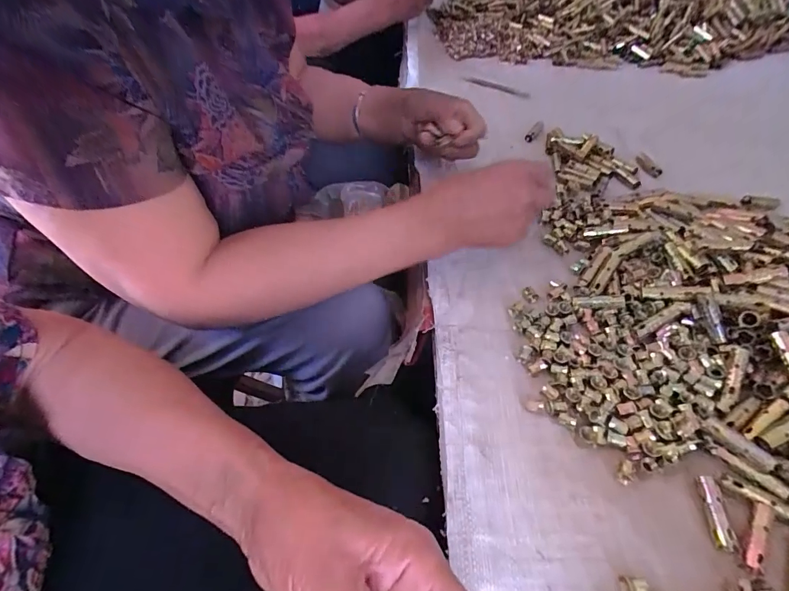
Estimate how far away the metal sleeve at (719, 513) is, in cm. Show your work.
Edge pixels: (703, 475), (729, 552)
Real span ~ 5.0 cm
Apparent span = sqrt((729 - 703)**2 + (552 - 475)**2) = 81 px
Focal length ~ 420 px
Depth = focal length * real span / apparent span = 420 * 5.0 / 81 = 25.9 cm
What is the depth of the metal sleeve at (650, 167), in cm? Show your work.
Edge pixels: (637, 154), (659, 176)
Real span ~ 3.9 cm
Apparent span = sqrt((659 - 637)**2 + (176 - 154)**2) = 31 px
Depth = focal length * real span / apparent span = 420 * 3.9 / 31 = 52.8 cm
